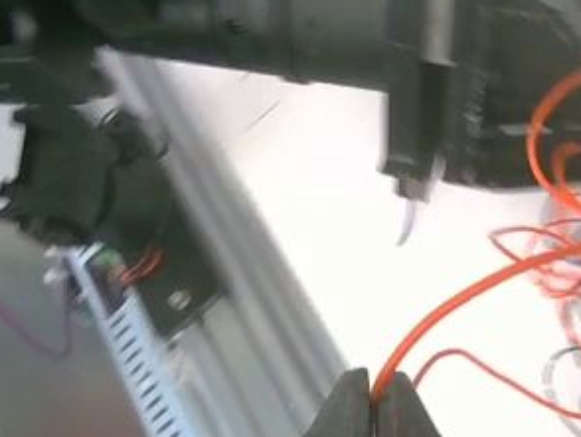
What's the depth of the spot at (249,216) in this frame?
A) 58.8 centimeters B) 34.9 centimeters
A)

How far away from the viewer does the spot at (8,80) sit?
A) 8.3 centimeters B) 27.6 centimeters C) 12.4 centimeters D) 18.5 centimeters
B)

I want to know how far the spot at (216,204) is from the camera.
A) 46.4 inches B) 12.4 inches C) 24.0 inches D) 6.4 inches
C)

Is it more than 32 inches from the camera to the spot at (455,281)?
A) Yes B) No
B)

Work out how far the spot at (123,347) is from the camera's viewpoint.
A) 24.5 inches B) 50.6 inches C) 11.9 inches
A)

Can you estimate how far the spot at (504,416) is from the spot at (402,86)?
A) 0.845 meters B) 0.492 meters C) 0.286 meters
C)

